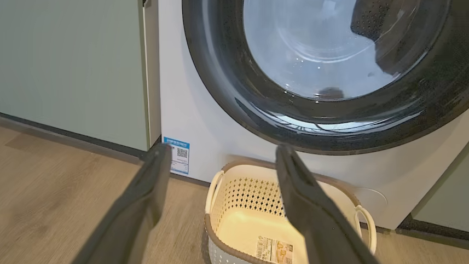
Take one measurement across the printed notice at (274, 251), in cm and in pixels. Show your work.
Real size ≈ 7.9 cm
Edge pixels: (257, 246), (292, 256)
Size in the image = sqrt((292 - 257)^2 + (256 - 246)^2) = 36 px
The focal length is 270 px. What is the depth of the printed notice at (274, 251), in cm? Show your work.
Depth = focal length * real size / size in the image = 270 * 7.9 / 36 = 59.2 cm
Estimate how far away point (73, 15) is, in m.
0.520
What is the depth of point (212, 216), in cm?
51.8
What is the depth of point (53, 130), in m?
0.784
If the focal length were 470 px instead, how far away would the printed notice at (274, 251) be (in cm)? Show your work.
Depth = focal length * real size / size in the image = 470 * 7.9 / 36 = 103.1 cm
